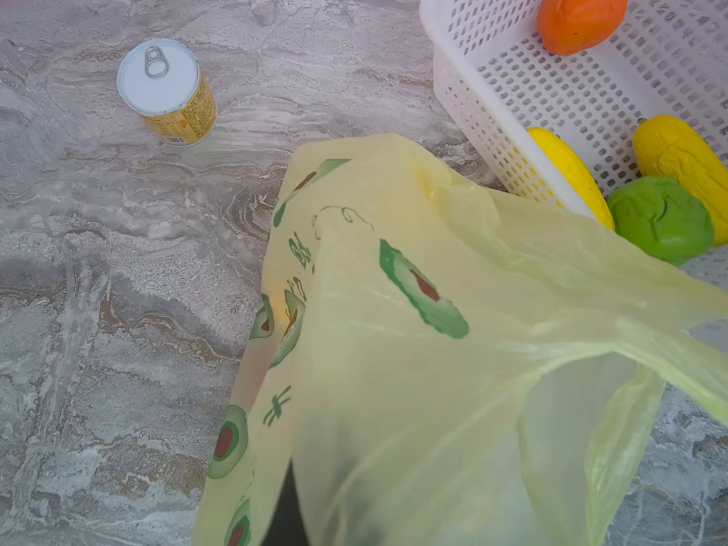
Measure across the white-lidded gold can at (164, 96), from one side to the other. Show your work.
Actual size ≈ 6.8 cm
Opposite edges: (143, 117), (198, 64)
Size in the image = √((198 - 143)² + (117 - 64)²) = 76 px
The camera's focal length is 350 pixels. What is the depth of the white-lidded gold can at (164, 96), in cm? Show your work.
Distance from the camera = focal length × actual size / size in the image = 350 × 6.8 / 76 = 31.3 cm
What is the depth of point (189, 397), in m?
0.32
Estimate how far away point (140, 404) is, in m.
0.31
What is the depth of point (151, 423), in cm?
31.0
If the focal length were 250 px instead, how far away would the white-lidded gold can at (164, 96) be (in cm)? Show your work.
Distance from the camera = focal length × actual size / size in the image = 250 × 6.8 / 76 = 22.4 cm
